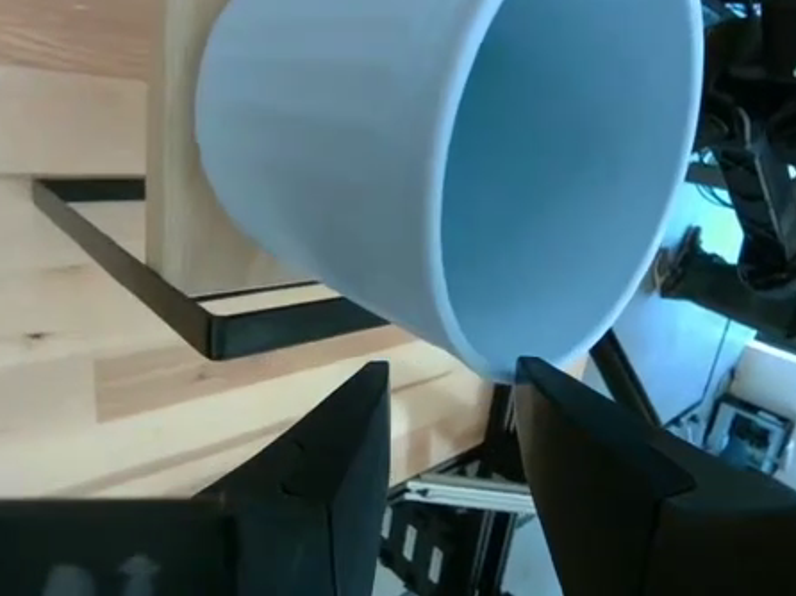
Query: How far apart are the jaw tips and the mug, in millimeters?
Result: 54 mm
